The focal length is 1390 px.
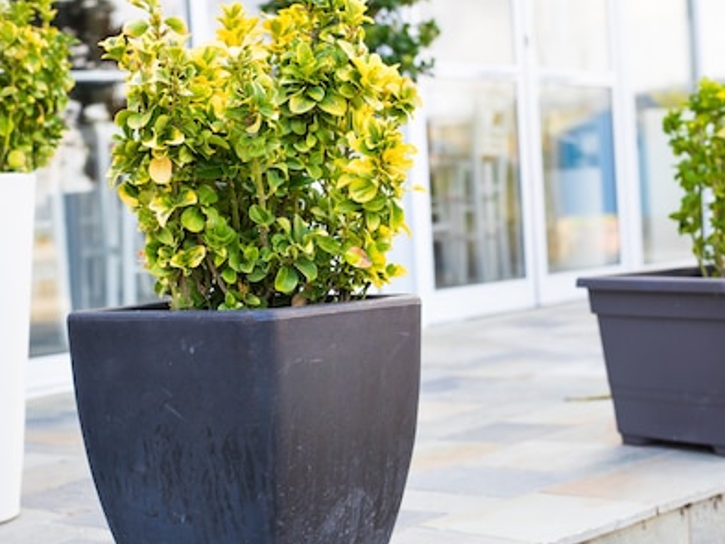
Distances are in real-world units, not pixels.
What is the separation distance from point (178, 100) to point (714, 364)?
4.65 feet

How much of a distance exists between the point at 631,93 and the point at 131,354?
5.67 m

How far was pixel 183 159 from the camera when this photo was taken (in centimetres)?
176

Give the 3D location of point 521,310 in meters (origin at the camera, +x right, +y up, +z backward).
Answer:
(0.73, -0.18, -6.43)

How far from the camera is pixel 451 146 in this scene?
610 centimetres

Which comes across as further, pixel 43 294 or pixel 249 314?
pixel 43 294

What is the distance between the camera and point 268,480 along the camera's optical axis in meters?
1.71

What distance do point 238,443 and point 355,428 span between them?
16 centimetres

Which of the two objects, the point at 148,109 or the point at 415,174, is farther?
the point at 415,174

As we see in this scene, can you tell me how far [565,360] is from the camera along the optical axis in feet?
15.0

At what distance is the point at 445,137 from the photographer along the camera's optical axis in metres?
6.08

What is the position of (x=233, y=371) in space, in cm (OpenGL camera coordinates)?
(-16, -12, -171)

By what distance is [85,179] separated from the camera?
4640 millimetres

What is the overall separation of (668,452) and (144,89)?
1.53 m

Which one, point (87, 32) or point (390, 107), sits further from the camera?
point (87, 32)

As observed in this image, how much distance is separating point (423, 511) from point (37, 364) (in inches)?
90.8

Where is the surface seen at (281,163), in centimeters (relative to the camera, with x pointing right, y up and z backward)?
(-10, 14, -178)

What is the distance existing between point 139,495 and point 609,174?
550cm

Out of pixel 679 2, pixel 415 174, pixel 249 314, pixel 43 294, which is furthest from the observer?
pixel 679 2

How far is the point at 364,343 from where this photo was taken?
1.80 meters

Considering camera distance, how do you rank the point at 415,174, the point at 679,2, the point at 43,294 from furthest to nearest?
1. the point at 679,2
2. the point at 415,174
3. the point at 43,294

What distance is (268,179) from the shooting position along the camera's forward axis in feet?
5.85

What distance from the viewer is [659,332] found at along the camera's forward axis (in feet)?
9.34
